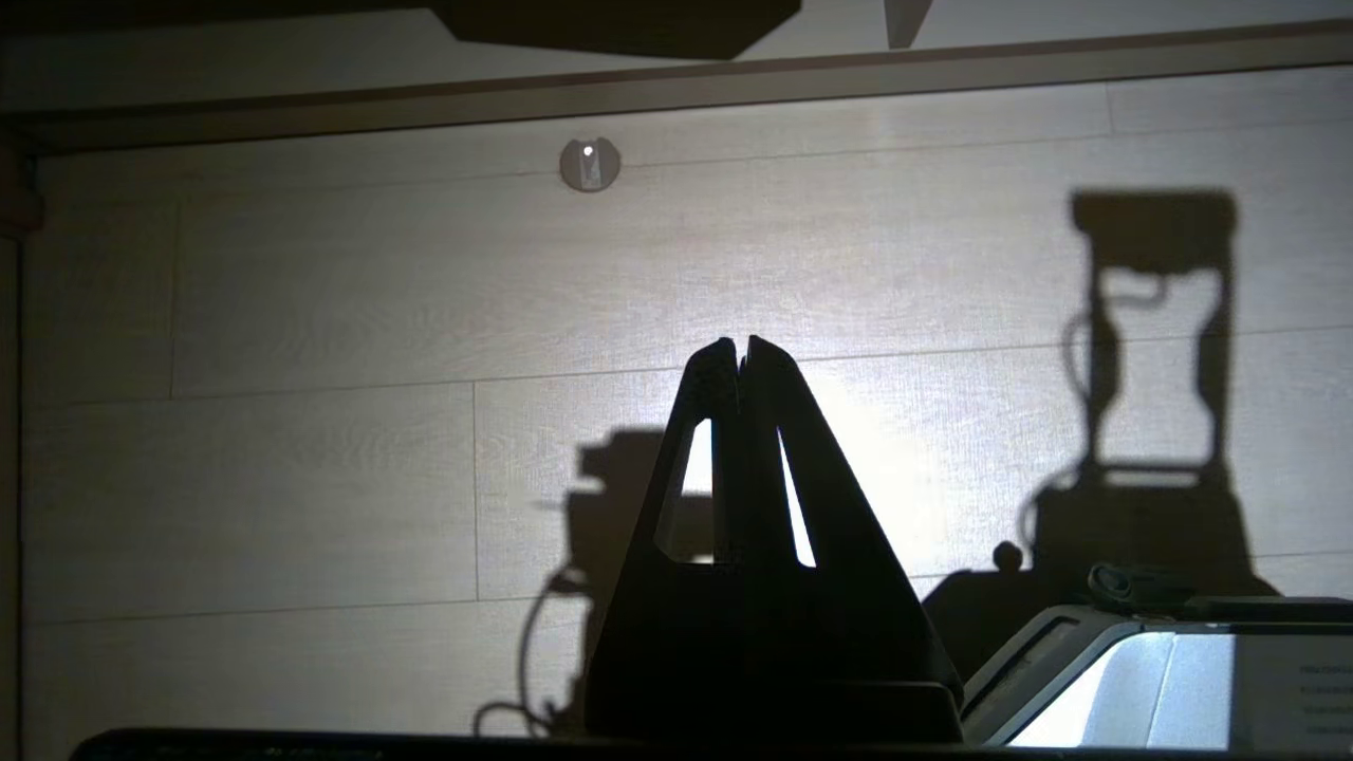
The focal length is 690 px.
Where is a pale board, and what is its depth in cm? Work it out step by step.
Location: (260, 503)
Edge pixels: (24, 515), (472, 491)
Apparent size = √((472 - 24)² + (515 - 491)²) = 449 px
True size ≈ 42.5 cm
Distance from the camera = focal length · true size / apparent size = 690 · 42.5 / 449 = 65.3 cm
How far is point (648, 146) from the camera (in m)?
0.651
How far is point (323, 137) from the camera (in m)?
0.657
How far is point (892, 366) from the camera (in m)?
0.628
